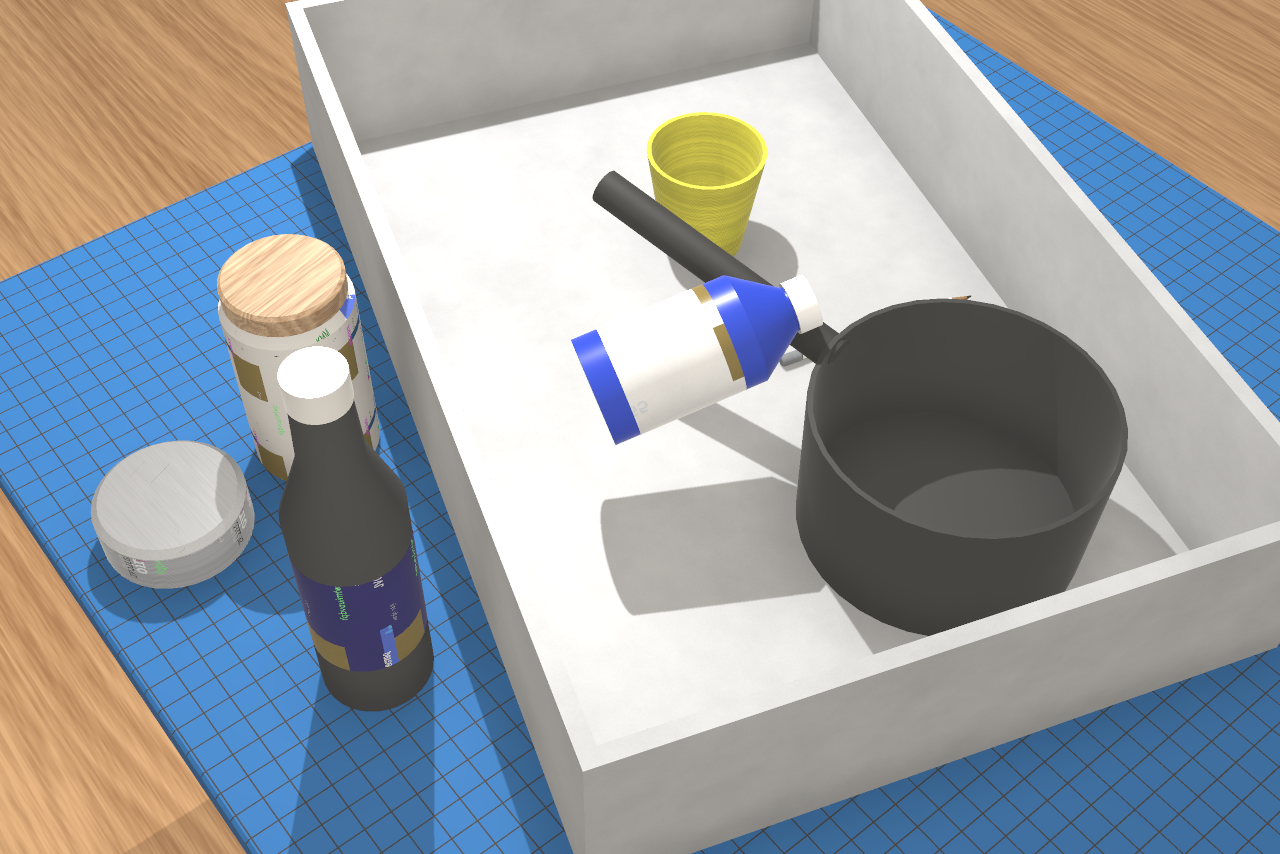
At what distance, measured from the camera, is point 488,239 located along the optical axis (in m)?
1.03

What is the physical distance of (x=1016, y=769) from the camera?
78.3 cm

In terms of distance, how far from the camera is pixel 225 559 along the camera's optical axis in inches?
33.46

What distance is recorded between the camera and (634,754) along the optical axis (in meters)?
0.65

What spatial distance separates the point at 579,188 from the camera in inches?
42.14

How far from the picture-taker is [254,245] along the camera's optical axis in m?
0.83

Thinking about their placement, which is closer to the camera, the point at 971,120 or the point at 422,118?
the point at 971,120

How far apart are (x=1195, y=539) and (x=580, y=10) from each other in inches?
21.88

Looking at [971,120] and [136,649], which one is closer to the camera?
[136,649]

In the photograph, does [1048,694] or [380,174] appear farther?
[380,174]

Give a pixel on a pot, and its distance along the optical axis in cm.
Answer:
(934,445), 91.5 cm

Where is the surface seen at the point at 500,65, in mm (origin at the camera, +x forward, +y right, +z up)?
(1098, -101, 261)

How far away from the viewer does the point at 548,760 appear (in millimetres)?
747

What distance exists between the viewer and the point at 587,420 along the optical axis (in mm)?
930

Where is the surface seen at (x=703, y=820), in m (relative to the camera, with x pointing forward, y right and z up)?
(0.728, 0.030, -0.188)

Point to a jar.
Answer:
(282, 319)

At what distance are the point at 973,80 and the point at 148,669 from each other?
60.8cm

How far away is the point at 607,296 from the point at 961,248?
245 mm

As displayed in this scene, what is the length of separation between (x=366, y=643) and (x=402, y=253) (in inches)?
13.95
